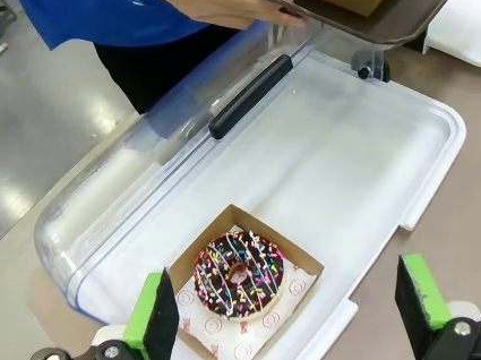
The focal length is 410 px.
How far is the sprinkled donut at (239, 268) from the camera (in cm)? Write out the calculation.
Real span ≈ 9.2 cm
Edges: (206, 306), (270, 242)
Span in the image = √((270 - 206)² + (306 - 242)²) = 91 px
Distance = focal length · real span / span in the image = 410 · 9.2 / 91 = 41.5 cm
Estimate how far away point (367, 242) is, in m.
0.430
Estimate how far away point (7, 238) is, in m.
1.564
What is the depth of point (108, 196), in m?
0.296
